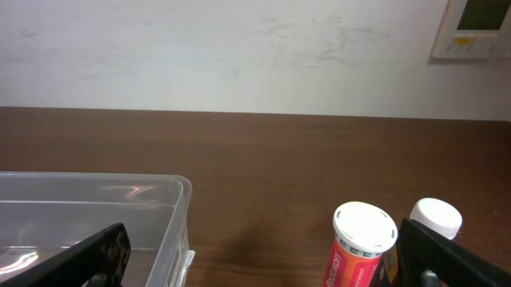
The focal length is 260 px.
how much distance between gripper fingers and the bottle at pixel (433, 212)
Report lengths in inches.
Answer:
6.3 in
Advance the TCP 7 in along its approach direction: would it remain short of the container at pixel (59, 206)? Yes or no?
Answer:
no
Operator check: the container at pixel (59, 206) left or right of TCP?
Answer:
left
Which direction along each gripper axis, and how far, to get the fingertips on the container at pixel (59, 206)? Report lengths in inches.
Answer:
left: 7.7 in, then down: 3.7 in, then forward: 5.3 in
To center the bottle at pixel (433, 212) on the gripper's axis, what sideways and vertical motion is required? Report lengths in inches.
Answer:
right: 5.2 in, then down: 2.1 in
